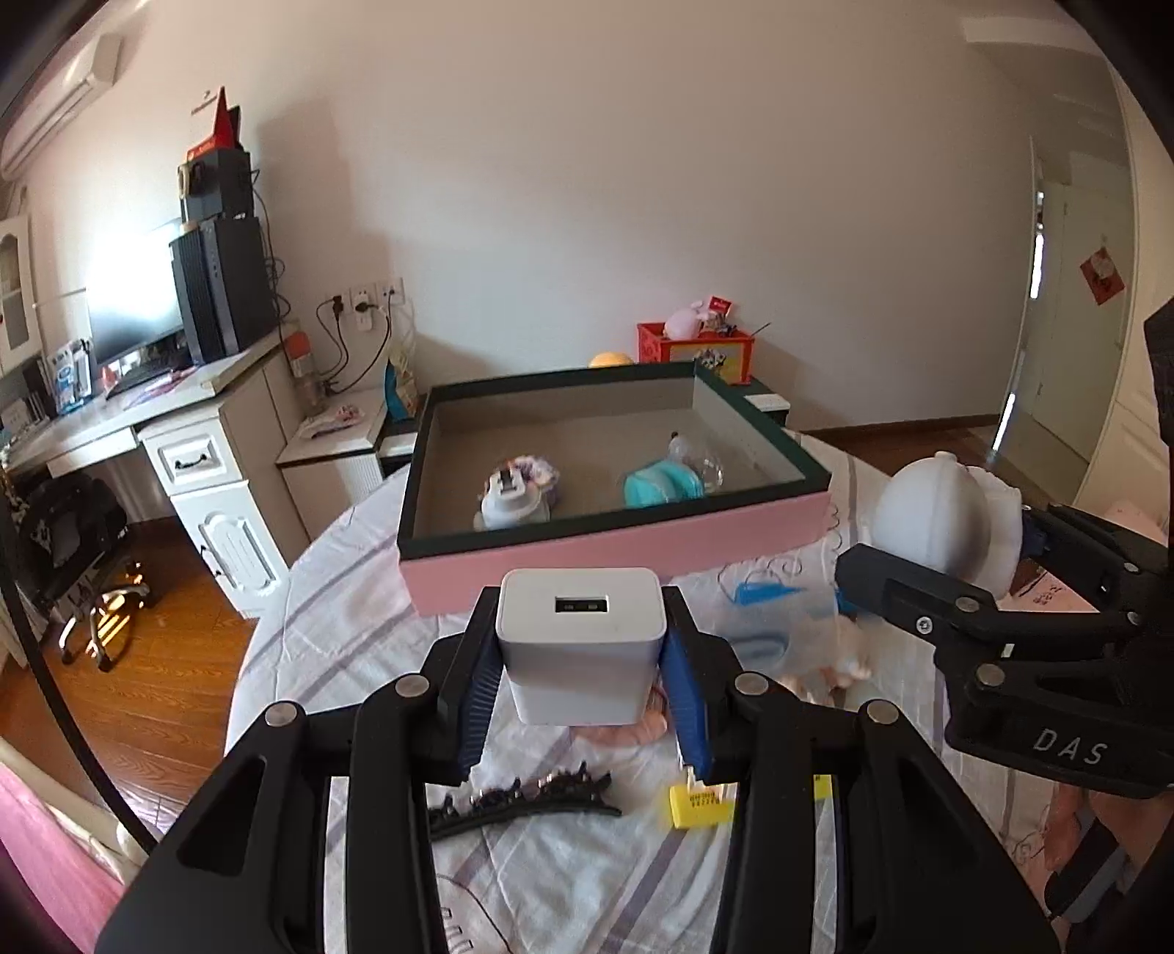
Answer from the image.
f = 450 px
Question: For my lab report, what is the width of the white charger? Tell me briefly.
Answer: Looks like 3.5 centimeters.

Question: which one is more distant the white charger or the black hair clip
Tell me briefly.
Answer: The black hair clip.

